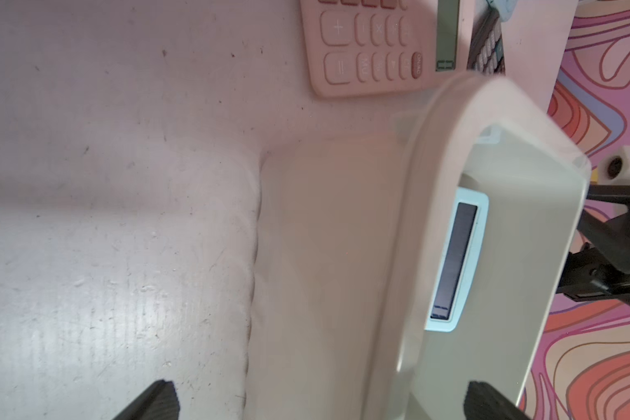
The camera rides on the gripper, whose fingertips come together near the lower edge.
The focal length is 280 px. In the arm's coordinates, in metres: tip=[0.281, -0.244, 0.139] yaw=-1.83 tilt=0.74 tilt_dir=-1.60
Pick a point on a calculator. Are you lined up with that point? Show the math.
Calculator: at (382, 45)
Spot straight below the gripper: (212, 276)
Error right in the picture ≈ 0.133 m
Error up in the picture ≈ 0.143 m
Picture right, in the arm's axes = (cos(yaw), sin(yaw)) = (cos(-1.83), sin(-1.83)) = (-0.256, -0.967)
Picture up, in the arm's axes = (-sin(yaw), cos(yaw)) = (0.967, -0.256)
Move = error right × picture right + error up × picture up = 0.133 × (-0.256, -0.967) + 0.143 × (0.967, -0.256) = (0.104, -0.165) m
Target = tip + move = (0.281, -0.244) + (0.104, -0.165) = (0.385, -0.409) m
Length of the move = √(0.104² + (-0.165)²) = 0.195 m
Lined up (within 0.02 m)? 0.195 ≥ 0.02, so no
